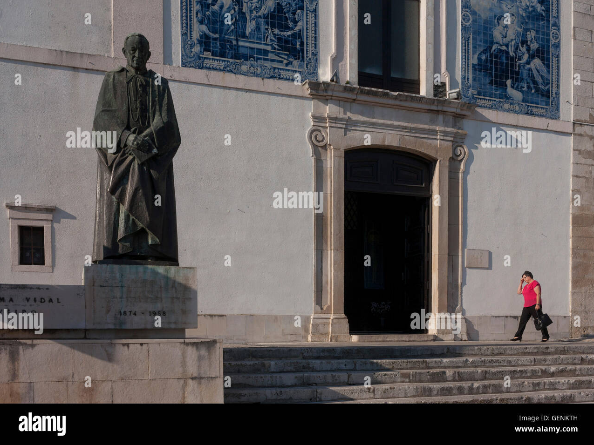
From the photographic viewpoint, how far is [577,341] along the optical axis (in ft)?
91.1

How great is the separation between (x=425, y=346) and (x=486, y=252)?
366 inches

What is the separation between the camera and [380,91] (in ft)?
93.1

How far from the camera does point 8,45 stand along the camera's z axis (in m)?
23.6

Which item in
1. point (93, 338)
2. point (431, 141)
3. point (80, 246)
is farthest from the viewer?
point (431, 141)

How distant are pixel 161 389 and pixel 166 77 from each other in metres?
11.8

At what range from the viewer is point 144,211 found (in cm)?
1510

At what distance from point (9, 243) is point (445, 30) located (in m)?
11.0

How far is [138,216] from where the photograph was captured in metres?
15.1

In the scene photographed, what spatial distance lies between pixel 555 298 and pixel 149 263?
58.4 ft

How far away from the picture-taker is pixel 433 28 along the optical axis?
98.9 ft

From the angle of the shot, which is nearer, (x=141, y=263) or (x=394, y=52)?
(x=141, y=263)

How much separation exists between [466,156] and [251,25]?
5.52 metres

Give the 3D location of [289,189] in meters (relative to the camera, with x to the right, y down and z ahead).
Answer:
(-0.13, -0.59, 27.17)

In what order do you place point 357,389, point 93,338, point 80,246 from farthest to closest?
point 80,246
point 357,389
point 93,338

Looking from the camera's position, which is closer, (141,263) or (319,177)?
(141,263)

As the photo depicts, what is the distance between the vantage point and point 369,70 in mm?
29608

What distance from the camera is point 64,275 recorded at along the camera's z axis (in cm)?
2367

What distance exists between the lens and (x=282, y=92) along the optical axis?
27250mm

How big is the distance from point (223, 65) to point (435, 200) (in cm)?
540

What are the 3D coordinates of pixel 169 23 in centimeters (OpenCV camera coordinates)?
(-213, -335, 2588)

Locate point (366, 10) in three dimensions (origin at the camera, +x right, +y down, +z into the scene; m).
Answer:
(1.34, -4.08, 29.56)

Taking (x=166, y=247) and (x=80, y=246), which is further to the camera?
(x=80, y=246)
